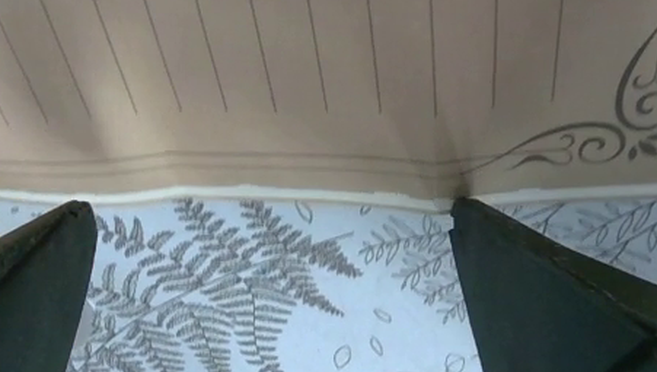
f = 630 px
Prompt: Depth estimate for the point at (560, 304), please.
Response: about 10 centimetres

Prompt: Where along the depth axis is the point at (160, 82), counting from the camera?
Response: about 15 centimetres

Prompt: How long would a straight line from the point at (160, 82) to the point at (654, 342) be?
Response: about 11 centimetres

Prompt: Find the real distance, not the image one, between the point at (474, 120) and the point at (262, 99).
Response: about 5 centimetres

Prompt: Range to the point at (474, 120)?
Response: about 14 centimetres

